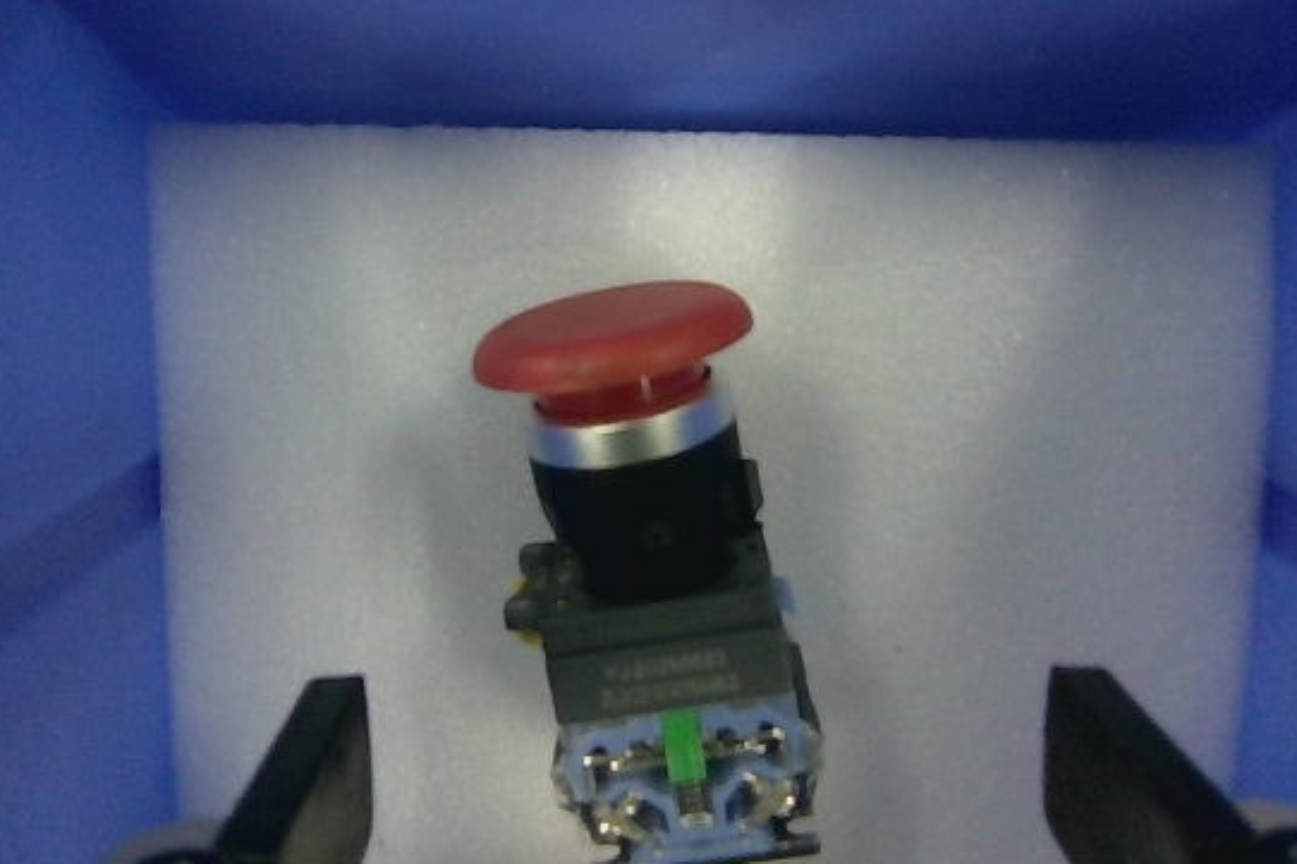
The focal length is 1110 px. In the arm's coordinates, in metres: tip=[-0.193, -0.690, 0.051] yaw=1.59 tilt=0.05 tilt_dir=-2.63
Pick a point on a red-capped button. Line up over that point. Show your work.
Red-capped button: at (606, 355)
Spot straight below the gripper: (701, 697)
Error right in the image ≈ -0.012 m
Error up in the image ≈ 0.051 m
Image right, in the arm's axes = (cos(yaw), sin(yaw)) = (cos(1.59), sin(1.59)) = (-0.019, 1.000)
Image up, in the arm's axes = (-sin(yaw), cos(yaw)) = (-1.000, -0.019)
Move = error right · image right + error up · image up = -0.012 · (-0.019, 1.000) + 0.051 · (-1.000, -0.019) = (-0.051, -0.013) m
Target = tip + move = (-0.193, -0.690) + (-0.051, -0.013) = (-0.244, -0.703) m
Length of the move = √((-0.051)² + (-0.013)²) = 0.053 m
Lined up before moving (within 0.02 m)? 0.053 ≥ 0.02, so no
